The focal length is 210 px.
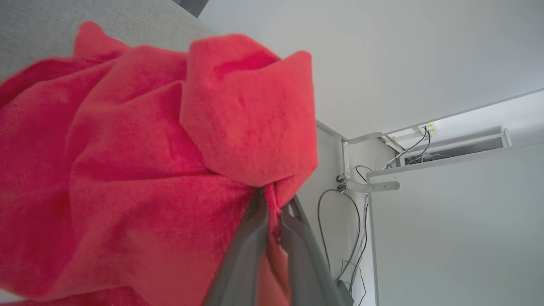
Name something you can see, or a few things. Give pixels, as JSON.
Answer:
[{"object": "bunched garment", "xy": [127, 170]}]

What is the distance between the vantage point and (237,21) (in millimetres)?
543
